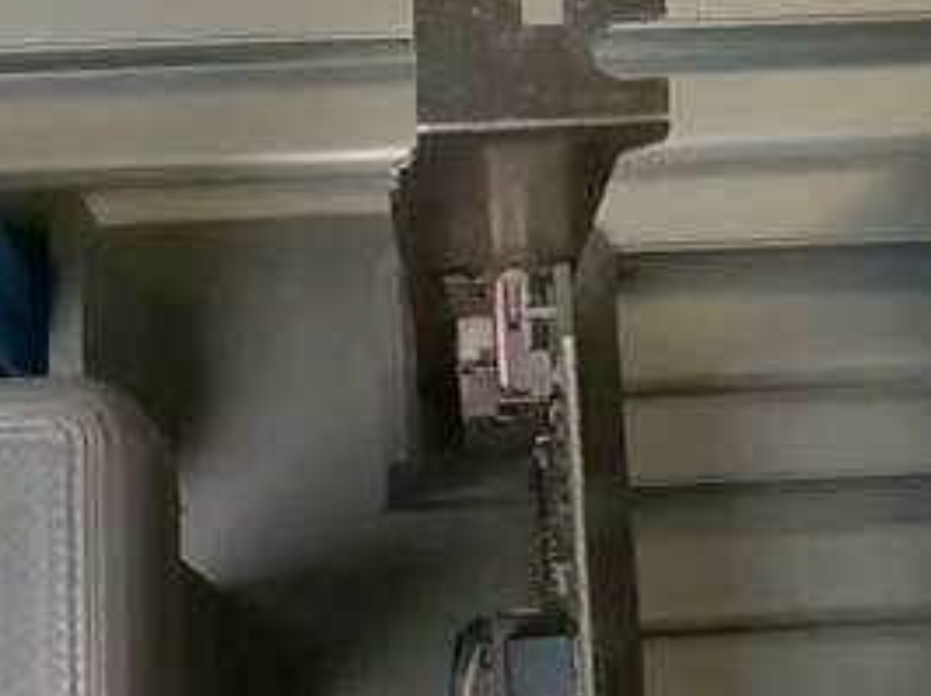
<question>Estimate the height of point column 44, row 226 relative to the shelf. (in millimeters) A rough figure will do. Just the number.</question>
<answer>40</answer>
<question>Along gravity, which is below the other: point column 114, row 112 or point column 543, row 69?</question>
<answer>point column 114, row 112</answer>
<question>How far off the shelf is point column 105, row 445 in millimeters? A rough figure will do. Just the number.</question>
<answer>143</answer>
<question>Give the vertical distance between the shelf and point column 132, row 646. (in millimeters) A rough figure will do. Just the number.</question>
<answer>142</answer>
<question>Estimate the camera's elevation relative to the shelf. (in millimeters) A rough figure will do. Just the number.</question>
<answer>219</answer>
